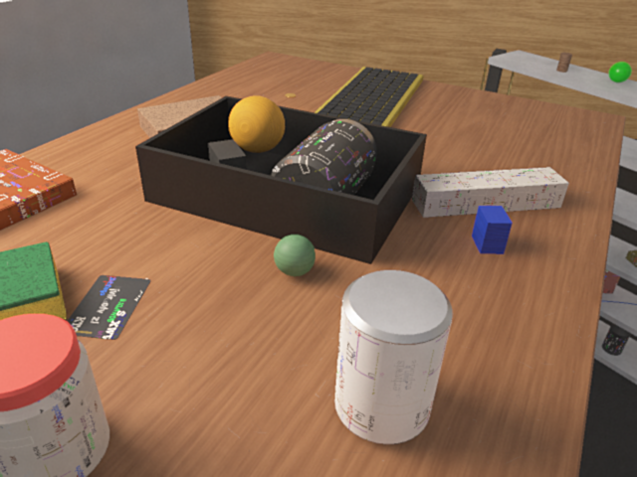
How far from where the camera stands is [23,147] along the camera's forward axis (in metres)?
1.036

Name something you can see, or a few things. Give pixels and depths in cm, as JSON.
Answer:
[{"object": "can", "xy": [390, 355], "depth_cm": 34.0}, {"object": "box", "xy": [488, 191], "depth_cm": 65.7}]

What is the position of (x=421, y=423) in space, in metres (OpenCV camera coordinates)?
(0.075, 0.135, 0.392)

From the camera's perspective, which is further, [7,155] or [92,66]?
[92,66]

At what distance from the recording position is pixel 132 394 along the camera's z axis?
425 millimetres

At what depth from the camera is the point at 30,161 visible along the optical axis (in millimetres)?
701

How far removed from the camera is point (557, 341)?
49.0cm

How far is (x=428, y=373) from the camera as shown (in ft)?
1.172

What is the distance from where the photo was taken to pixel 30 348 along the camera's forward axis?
1.069ft

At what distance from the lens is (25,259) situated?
20.05 inches

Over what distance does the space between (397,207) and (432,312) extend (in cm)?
29.3

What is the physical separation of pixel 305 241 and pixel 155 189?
0.226 metres

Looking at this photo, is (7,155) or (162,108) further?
(162,108)

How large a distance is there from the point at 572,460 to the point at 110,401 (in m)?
0.349

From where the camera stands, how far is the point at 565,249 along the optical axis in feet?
2.013

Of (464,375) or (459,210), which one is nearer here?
(464,375)

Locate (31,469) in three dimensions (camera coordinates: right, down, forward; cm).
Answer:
(-17.6, 14.2, 33.0)

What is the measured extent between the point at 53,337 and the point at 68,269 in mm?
240
